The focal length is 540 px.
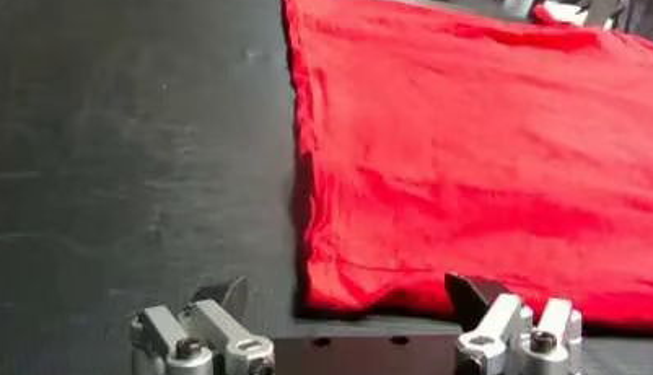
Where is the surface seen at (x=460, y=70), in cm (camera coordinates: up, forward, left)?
(10.4, 47.1, -11.9)

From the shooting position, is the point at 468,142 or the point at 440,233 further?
the point at 468,142

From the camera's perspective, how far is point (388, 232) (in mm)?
282

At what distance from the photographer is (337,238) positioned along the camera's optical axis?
26.7cm

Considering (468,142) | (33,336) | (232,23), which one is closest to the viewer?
(33,336)

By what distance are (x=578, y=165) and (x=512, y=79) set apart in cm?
13.2

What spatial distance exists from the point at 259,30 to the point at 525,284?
0.993ft

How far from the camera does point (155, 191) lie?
274 millimetres

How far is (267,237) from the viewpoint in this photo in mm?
266

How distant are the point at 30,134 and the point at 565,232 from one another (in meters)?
0.308

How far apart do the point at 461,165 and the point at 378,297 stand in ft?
0.458

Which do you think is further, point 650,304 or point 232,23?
point 232,23

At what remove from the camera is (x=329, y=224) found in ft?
0.897

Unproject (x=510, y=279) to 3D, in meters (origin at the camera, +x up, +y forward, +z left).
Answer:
(-0.048, 0.283, -0.097)

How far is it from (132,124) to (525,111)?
0.303 meters

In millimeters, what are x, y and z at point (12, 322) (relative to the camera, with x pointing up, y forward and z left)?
(-50, 202, 118)

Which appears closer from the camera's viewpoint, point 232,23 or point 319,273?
point 319,273

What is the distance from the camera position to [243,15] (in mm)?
475

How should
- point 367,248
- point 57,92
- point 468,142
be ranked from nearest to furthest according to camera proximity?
point 367,248 → point 57,92 → point 468,142

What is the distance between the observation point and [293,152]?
328 mm

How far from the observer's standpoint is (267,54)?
1.391 ft

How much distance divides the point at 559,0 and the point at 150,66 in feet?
9.992

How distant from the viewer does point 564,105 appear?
1.518ft
